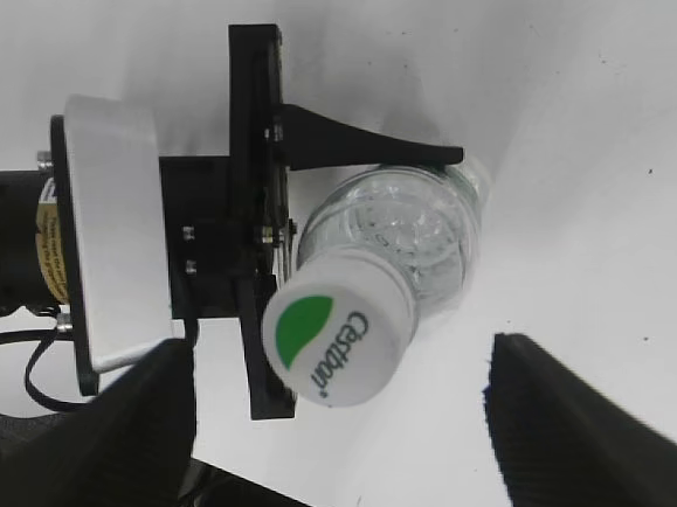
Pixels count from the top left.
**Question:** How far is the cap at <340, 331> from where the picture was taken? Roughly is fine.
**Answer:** 12 centimeters

